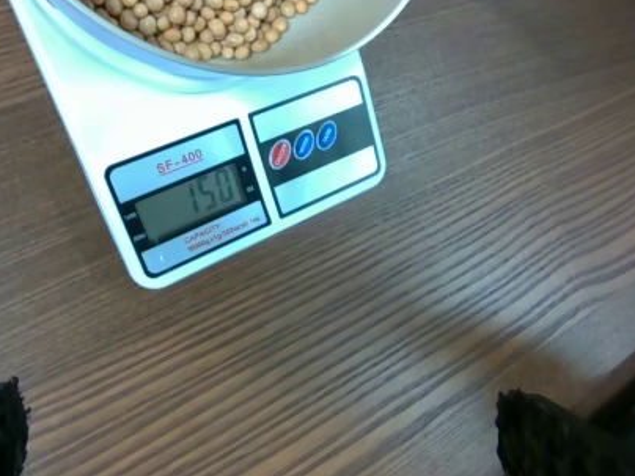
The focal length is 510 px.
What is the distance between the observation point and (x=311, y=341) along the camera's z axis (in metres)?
0.294

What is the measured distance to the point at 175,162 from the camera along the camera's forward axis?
22.9 cm

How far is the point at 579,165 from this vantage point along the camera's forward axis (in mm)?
397

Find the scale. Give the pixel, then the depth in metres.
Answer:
[165, 266], 0.235 metres

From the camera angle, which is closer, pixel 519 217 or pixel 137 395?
pixel 137 395

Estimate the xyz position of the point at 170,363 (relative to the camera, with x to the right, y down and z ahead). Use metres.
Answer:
(-0.075, 0.064, 0.255)

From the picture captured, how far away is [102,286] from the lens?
23.6 centimetres

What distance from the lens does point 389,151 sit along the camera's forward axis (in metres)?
0.311

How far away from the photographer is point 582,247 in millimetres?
404

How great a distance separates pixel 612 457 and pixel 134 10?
19.1cm

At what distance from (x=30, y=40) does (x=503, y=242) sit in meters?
0.307

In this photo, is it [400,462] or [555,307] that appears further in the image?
[555,307]

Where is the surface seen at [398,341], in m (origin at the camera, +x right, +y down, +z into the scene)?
(0.050, 0.065, 0.325)

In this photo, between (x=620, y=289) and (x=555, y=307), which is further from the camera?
(x=620, y=289)

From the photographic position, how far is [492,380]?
1.205ft

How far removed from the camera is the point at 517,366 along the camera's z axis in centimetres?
37.9

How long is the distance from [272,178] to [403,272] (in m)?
0.113

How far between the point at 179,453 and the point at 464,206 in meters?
0.229
